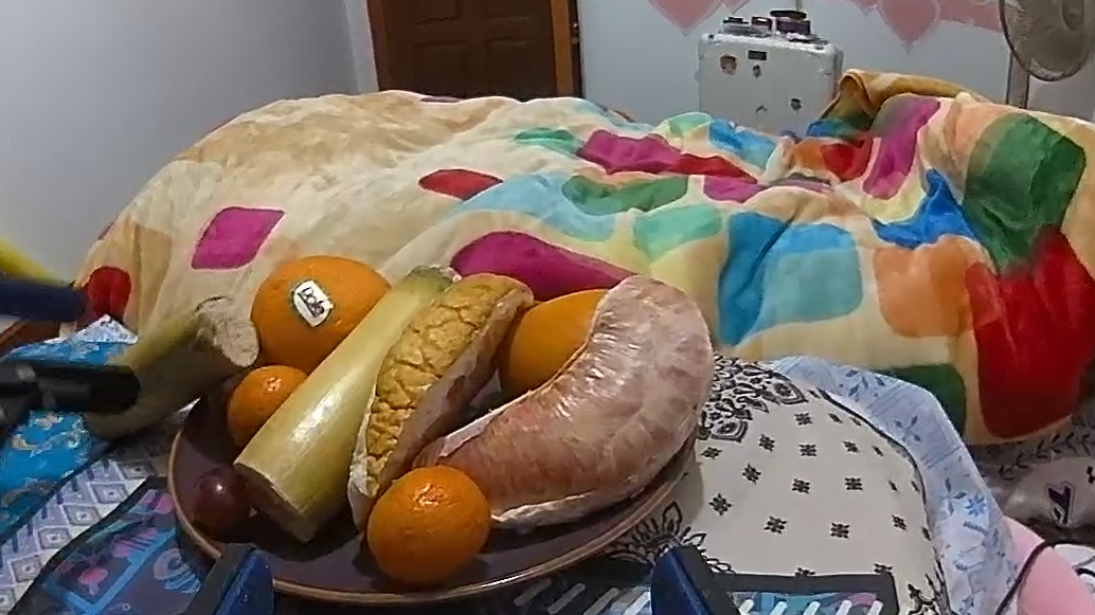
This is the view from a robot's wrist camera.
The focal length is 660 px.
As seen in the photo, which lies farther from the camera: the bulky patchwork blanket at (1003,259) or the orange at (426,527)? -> bulky patchwork blanket
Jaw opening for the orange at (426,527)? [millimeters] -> 32
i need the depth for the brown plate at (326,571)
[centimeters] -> 18.4
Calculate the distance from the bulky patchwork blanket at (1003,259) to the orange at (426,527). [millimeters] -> 558
